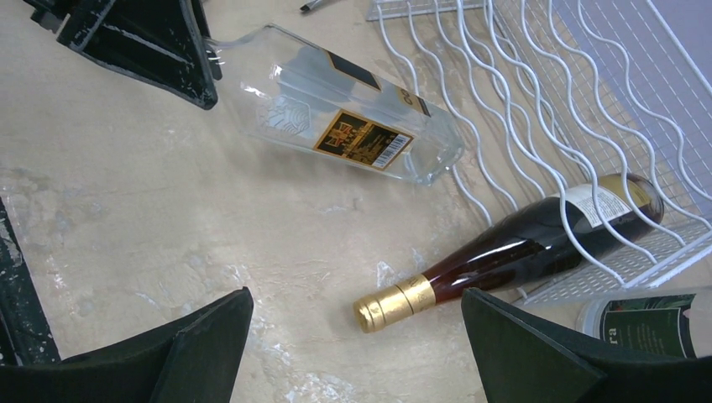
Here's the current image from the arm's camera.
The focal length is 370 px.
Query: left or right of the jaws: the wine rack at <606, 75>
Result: right
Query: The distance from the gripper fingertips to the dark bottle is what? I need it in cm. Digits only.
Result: 22.3
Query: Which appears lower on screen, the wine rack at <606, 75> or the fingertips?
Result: the fingertips
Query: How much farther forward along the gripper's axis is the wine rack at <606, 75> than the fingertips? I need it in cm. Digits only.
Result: 30.2
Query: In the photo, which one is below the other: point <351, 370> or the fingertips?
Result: point <351, 370>
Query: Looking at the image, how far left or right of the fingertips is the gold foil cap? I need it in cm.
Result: right by 3.9
